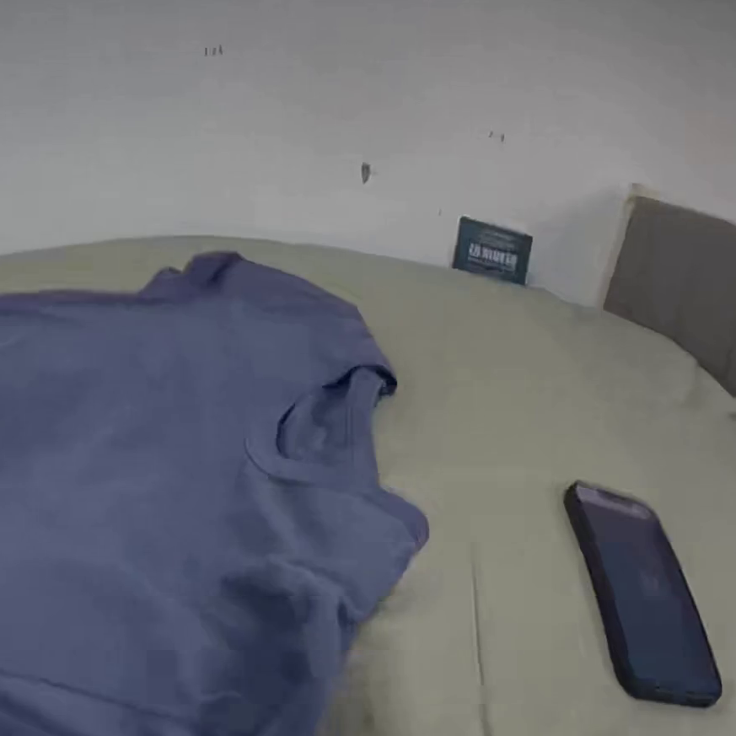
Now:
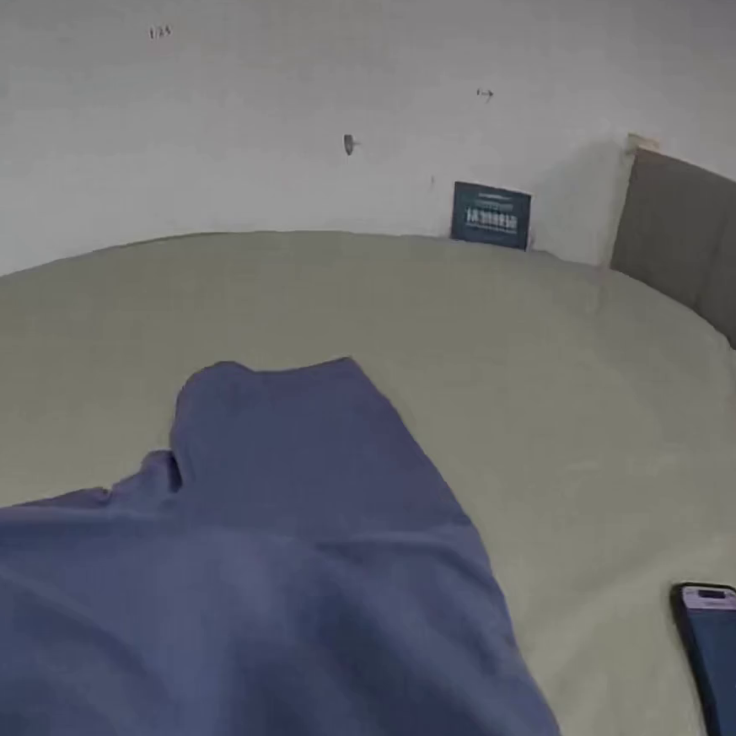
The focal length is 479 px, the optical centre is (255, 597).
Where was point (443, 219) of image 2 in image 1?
[446, 251]
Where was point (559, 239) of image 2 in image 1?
[556, 281]
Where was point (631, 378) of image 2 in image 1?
[573, 358]
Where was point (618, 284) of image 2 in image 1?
[602, 316]
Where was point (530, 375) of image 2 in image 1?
[463, 338]
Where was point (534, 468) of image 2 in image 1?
[435, 383]
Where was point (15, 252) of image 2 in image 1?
[56, 231]
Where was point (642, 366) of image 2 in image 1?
[591, 356]
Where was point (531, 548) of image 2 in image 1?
[407, 424]
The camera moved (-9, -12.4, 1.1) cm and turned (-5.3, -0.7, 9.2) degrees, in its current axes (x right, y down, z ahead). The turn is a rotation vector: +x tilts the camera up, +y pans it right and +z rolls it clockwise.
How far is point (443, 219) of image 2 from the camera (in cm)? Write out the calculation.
Same point in image 1: (446, 251)
Lens distortion: too large to triangulate
Depth ≈ 75.0 cm
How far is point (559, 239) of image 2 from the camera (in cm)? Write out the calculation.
Same point in image 1: (556, 281)
Lens distortion: too large to triangulate
Depth ≈ 72.3 cm
